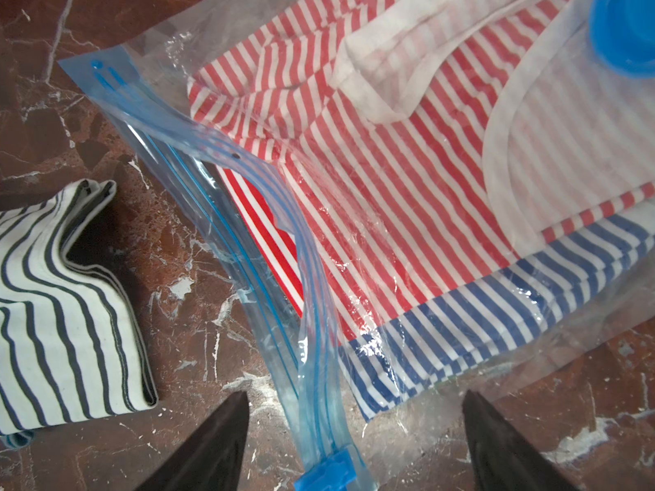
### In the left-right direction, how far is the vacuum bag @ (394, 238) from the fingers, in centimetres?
right by 2.4 cm

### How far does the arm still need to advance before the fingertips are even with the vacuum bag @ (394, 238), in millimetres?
90 mm

